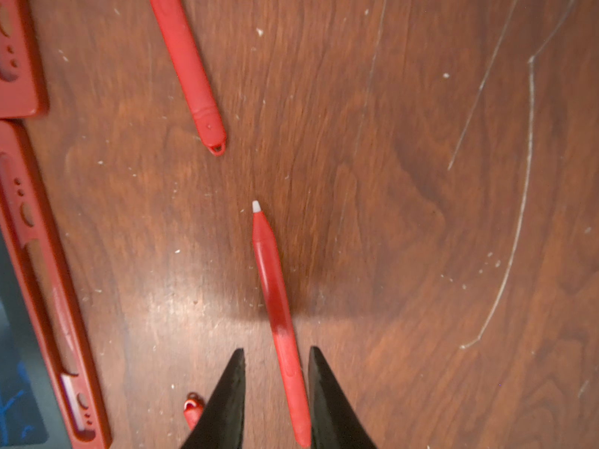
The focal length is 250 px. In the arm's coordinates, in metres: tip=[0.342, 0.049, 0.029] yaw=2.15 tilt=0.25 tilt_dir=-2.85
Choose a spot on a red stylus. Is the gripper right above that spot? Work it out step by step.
Red stylus: pixel (262, 236)
Where the gripper would land: (280, 340)
Offset right in the image ≈ -0.007 m
Offset up in the image ≈ 0.044 m
Image right, in the arm's axes = (cos(yaw), sin(yaw)) = (cos(2.15), sin(2.15)) = (-0.547, 0.837)
Image up, in the arm's axes = (-sin(yaw), cos(yaw)) = (-0.837, -0.547)
Move = offset right × image right + offset up × image up = -0.007 × (-0.547, 0.837) + 0.044 × (-0.837, -0.547) = (-0.033, -0.030) m
Target = tip + move = (0.342, 0.049) + (-0.033, -0.030) = (0.309, 0.019) m
Distance to move = √((-0.033)² + (-0.030)²) = 0.045 m
Lined up (within 0.02 m)? 0.045 ≥ 0.02, so no
